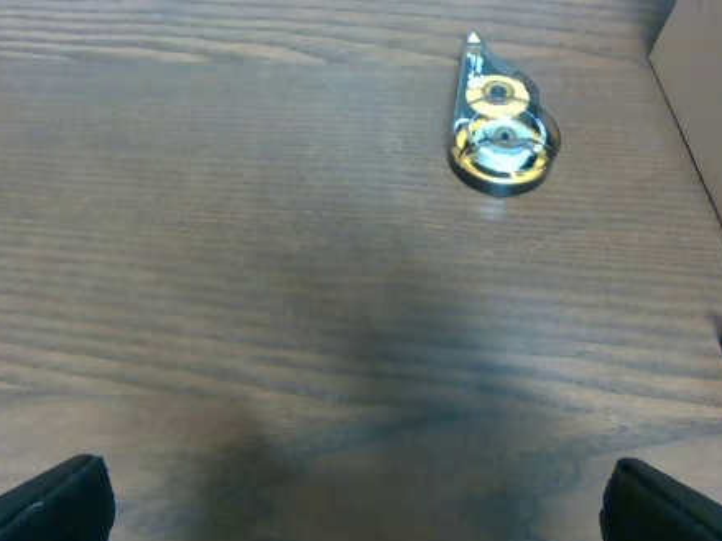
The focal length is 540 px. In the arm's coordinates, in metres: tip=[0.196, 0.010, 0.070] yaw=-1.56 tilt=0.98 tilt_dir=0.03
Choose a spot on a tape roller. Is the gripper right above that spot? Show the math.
Tape roller: at (504, 142)
Where the gripper would land: (354, 536)
Offset right in the image ≈ 0.063 m
Offset up in the image ≈ 0.154 m
Image right, in the arm's axes = (cos(yaw), sin(yaw)) = (cos(-1.56), sin(-1.56)) = (0.011, -1.000)
Image up, in the arm's axes = (-sin(yaw), cos(yaw)) = (1.000, 0.011)
Move = offset right × image right + offset up × image up = 0.063 × (0.011, -1.000) + 0.154 × (1.000, 0.011) = (0.155, -0.061) m
Target = tip + move = (0.196, 0.010) + (0.155, -0.061) = (0.351, -0.051) m
Length of the move = √(0.155² + (-0.061)²) = 0.167 m
Lined up (within 0.02 m)? 0.167 ≥ 0.02, so no
